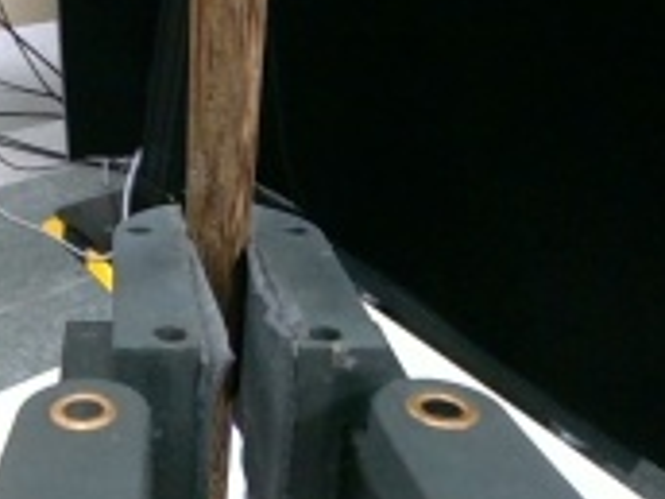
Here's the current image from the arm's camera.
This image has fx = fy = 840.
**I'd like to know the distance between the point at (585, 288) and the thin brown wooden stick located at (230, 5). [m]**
About 1.17 metres.

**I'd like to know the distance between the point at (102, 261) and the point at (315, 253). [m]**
About 1.55 metres.

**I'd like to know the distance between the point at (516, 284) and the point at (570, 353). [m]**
About 0.12 metres.

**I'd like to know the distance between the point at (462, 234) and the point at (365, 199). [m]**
About 0.17 metres.

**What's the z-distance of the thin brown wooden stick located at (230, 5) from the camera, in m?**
About 0.08 metres.

